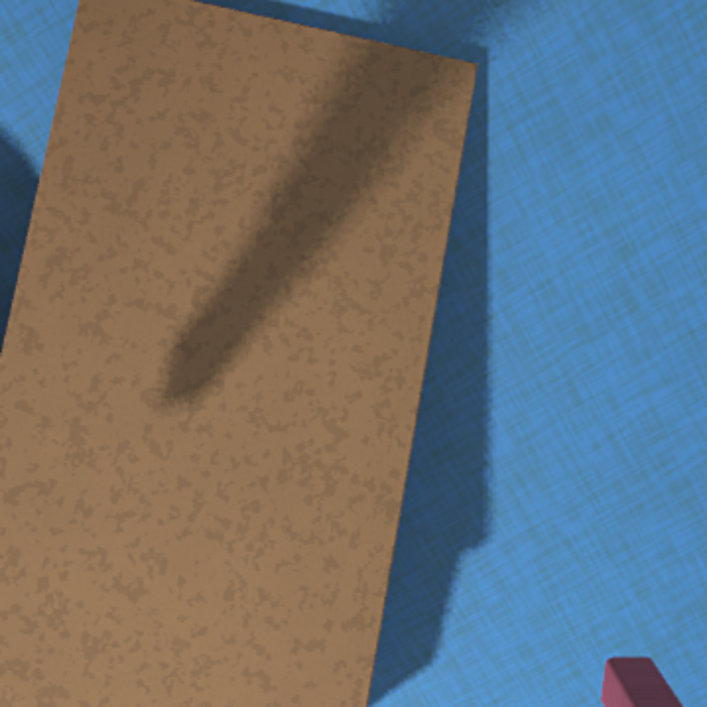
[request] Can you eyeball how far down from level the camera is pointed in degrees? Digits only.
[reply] 79
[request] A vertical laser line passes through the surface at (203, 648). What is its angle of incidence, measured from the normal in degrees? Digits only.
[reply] 19
